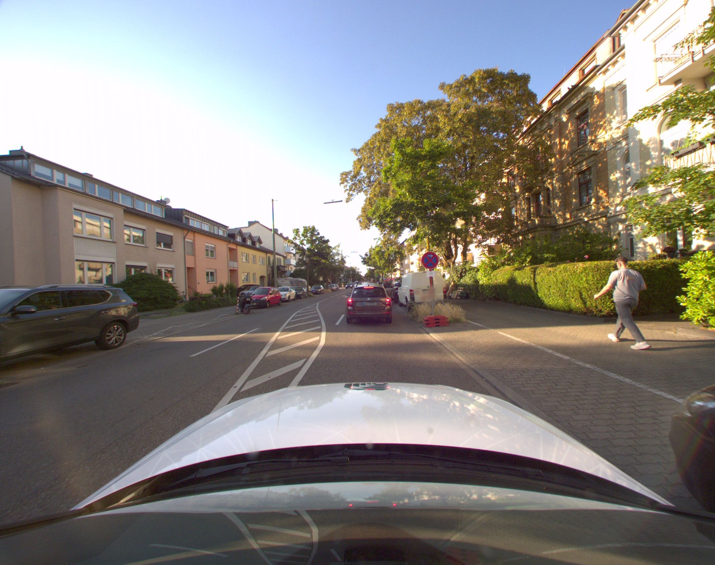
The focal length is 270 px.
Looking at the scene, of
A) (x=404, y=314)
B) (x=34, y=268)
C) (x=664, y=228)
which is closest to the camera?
(x=664, y=228)

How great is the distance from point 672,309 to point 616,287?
467cm

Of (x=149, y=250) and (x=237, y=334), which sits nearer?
(x=237, y=334)

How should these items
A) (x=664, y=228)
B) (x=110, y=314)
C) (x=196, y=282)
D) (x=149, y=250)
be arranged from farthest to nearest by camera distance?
1. (x=196, y=282)
2. (x=149, y=250)
3. (x=110, y=314)
4. (x=664, y=228)

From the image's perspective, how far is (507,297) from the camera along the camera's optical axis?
1275cm

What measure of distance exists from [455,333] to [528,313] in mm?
4615

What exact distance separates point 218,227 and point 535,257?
119 ft

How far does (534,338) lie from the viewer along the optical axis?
6373mm

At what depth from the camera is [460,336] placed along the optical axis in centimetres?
724

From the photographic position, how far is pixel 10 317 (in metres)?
5.41

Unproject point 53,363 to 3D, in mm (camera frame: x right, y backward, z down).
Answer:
(-7166, -6213, 1890)

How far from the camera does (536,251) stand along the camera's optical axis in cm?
1442

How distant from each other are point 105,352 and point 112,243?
16.3 metres

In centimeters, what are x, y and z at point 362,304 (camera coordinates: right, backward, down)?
(0, -926, 81)

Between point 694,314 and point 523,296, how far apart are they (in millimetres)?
5560

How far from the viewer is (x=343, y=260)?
5057 cm

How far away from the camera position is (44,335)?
19.5 feet

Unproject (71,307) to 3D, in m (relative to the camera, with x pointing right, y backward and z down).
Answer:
(-7.11, -6.54, 0.63)

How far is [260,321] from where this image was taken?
1174 cm

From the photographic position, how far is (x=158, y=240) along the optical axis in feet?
80.2

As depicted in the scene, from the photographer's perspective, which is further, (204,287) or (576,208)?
(204,287)

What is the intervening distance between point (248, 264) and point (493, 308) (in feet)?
127

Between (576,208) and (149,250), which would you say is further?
(149,250)
